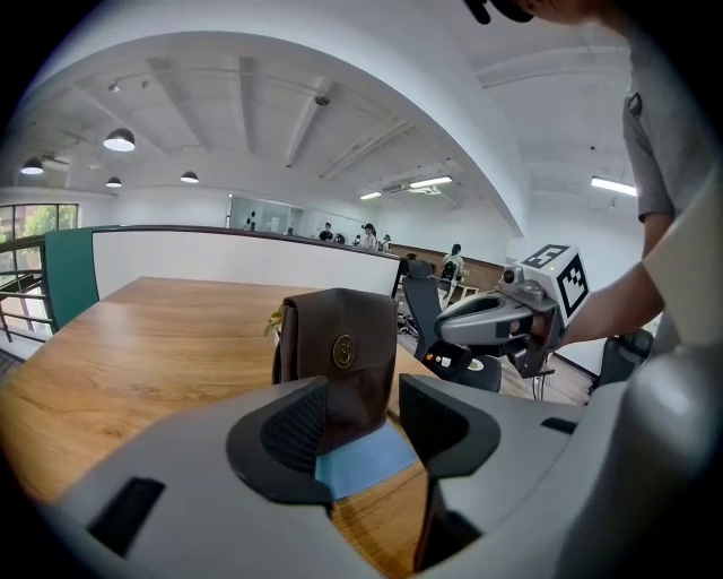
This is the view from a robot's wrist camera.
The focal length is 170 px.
If I'm looking through this camera, how far away is point (513, 331) (cm)? Format: JSON Answer: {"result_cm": 15.0}
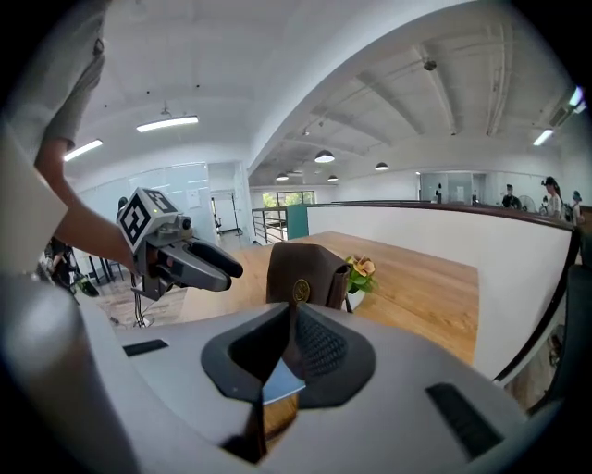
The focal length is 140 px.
If I'm looking through this camera, how far away is point (252, 253) (cm)? Format: JSON Answer: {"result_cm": 78.2}
